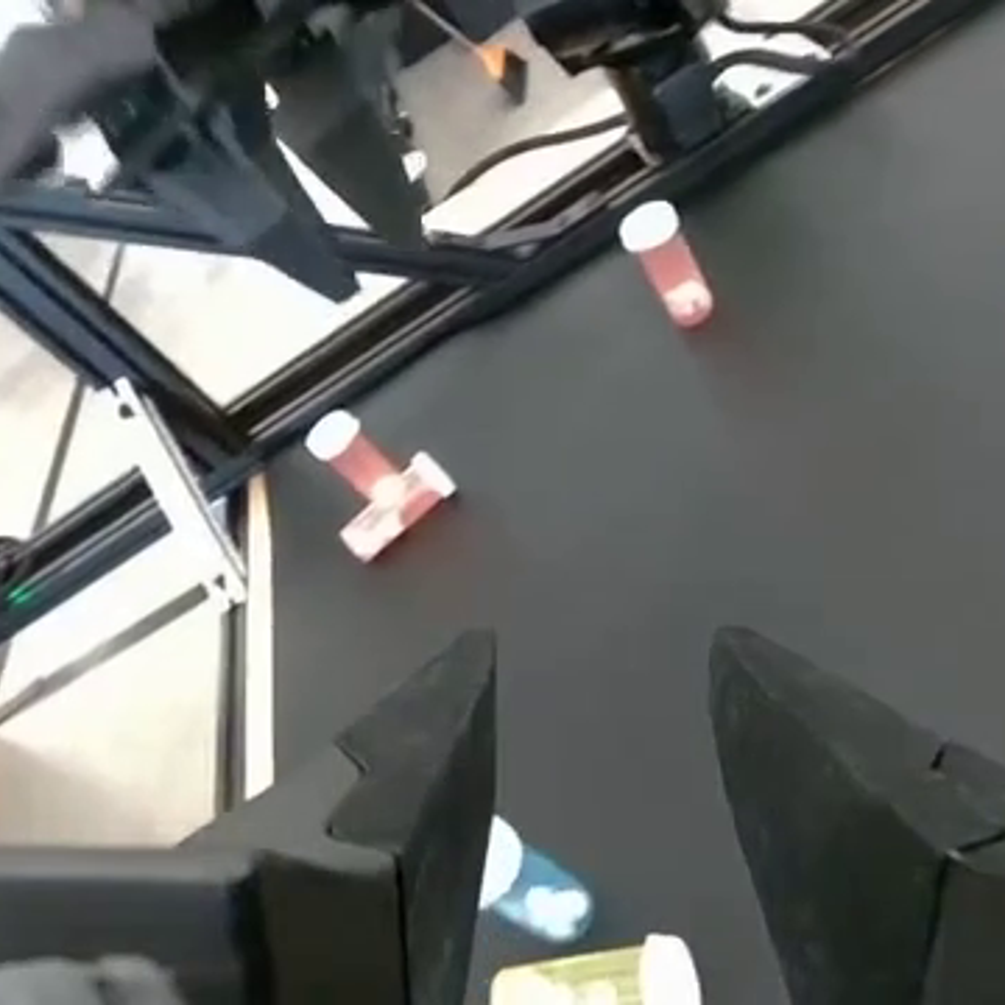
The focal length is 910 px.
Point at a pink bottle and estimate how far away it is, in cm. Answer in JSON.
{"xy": [651, 233], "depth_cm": 42.6}
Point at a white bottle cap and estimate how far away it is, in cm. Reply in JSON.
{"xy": [333, 434], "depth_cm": 46.9}
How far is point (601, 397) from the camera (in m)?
0.474
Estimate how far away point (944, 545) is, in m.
0.325
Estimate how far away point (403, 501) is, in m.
0.477
